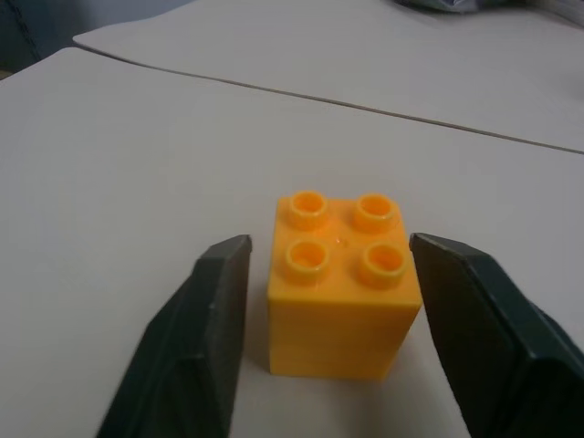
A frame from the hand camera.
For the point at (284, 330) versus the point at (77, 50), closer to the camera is the point at (284, 330).
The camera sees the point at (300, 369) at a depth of 3.7 in.
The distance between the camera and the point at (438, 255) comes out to 3.4 in.
